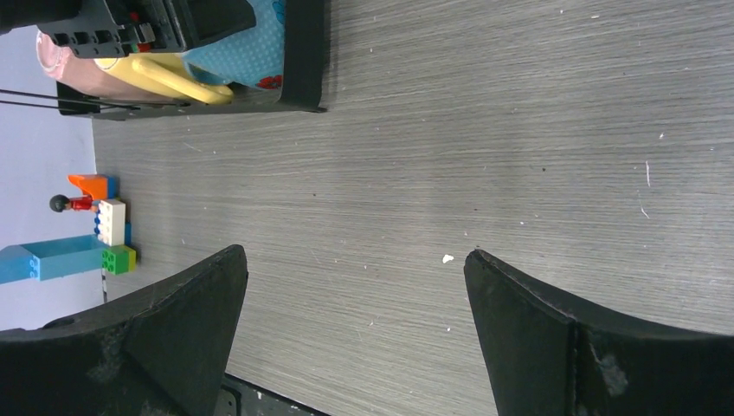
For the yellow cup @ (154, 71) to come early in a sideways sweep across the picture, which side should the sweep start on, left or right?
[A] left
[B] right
[A]
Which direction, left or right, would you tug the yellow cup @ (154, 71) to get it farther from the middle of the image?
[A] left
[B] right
[A]
